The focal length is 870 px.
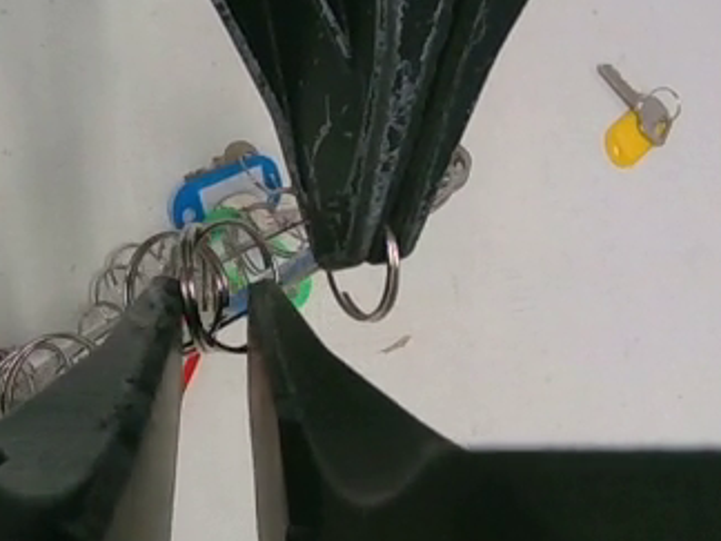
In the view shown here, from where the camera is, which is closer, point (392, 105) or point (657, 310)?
point (392, 105)

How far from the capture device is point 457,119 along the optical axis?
13.4cm

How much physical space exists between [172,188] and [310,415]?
22.1 cm

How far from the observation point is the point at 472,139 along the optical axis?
39.0 centimetres

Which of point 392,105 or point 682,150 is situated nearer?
point 392,105

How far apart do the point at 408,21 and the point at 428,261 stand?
248mm

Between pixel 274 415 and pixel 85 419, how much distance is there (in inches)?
0.75

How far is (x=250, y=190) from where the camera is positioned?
30.9cm

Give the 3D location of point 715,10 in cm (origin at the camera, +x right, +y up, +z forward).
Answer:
(20.3, 15.2, 52.4)

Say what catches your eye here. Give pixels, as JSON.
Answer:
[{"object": "thin silver ring", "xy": [366, 290]}, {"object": "keyring", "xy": [45, 370]}]

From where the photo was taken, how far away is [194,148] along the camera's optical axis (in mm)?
304

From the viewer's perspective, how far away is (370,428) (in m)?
0.09

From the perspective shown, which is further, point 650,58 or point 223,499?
point 650,58

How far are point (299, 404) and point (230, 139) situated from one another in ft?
0.77

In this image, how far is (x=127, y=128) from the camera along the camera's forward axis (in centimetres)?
28.9

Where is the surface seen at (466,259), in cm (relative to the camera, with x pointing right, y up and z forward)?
(4.3, 0.5, 37.6)

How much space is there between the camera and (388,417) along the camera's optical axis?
91 mm

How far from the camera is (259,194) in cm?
31.1
